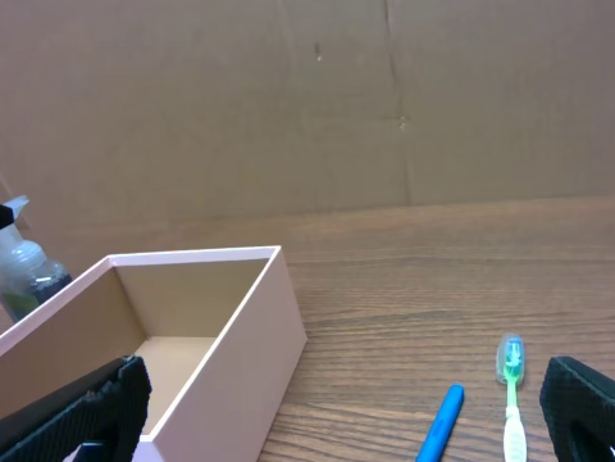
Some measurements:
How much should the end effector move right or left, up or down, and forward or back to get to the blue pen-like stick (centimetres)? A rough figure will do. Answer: Right: 6 cm; down: 16 cm; forward: 11 cm
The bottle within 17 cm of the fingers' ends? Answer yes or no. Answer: No
